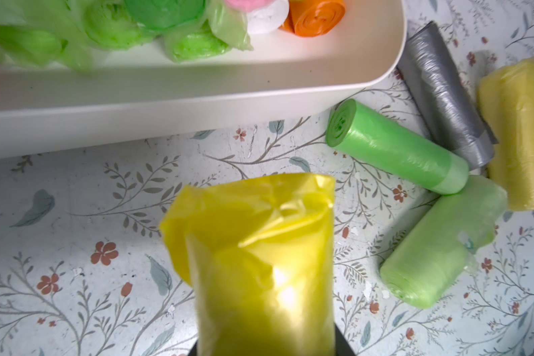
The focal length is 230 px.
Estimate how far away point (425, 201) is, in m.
0.256
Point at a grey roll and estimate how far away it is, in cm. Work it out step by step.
Pixel: (460, 132)
Opposite edges: (411, 36), (478, 167)
Span in pixels = sqrt((478 - 411)^2 + (167 - 36)^2) = 147 px
True span: about 14.1 cm
Depth = focal length * true span / span in pixels = 230 * 14.1 / 147 = 22.1 cm
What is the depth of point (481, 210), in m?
0.216
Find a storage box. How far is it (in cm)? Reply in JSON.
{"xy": [17, 111], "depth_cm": 8.9}
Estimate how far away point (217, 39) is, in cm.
16.8
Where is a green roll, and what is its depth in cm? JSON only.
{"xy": [364, 135], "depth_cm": 19.0}
